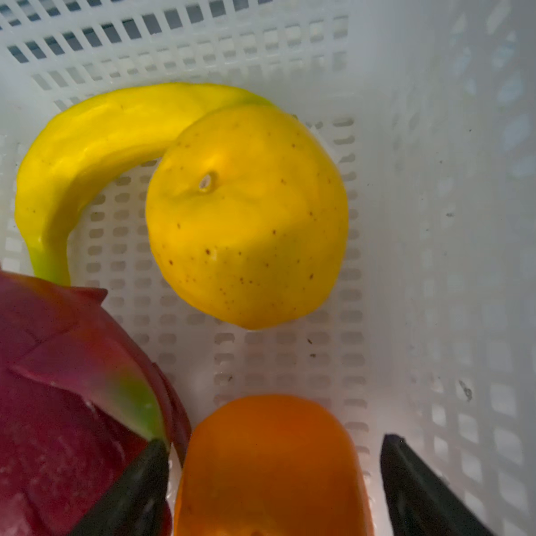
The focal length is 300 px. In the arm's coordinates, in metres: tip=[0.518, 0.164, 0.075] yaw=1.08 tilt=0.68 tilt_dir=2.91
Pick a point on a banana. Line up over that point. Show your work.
Banana: at (74, 152)
Where the gripper would land: (289, 413)
Gap right in the picture ≈ -0.096 m
Gap up in the picture ≈ 0.116 m
Picture right, in the arm's axes = (cos(yaw), sin(yaw)) = (cos(1.08), sin(1.08)) = (0.471, 0.882)
Picture up, in the arm's axes = (-sin(yaw), cos(yaw)) = (-0.882, 0.471)
Move = gap right · picture right + gap up · picture up = -0.096 · (0.471, 0.882) + 0.116 · (-0.882, 0.471) = (-0.148, -0.030) m
Goal = tip + move = (0.518, 0.164) + (-0.148, -0.030) = (0.370, 0.134) m
Length of the move = √((-0.148)² + (-0.030)²) = 0.151 m
Lined up already (within 0.02 m)? 0.151 ≥ 0.02, so no
